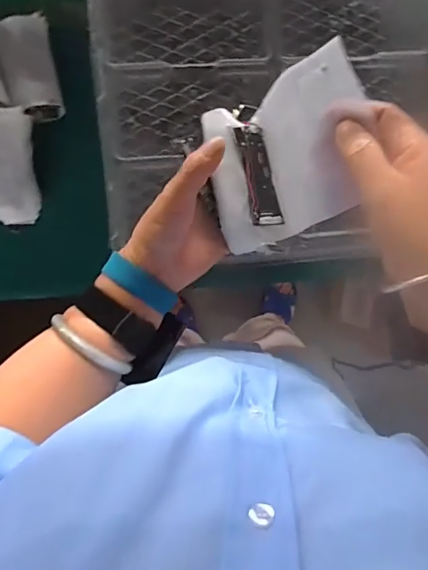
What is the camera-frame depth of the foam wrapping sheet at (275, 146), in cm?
34.0
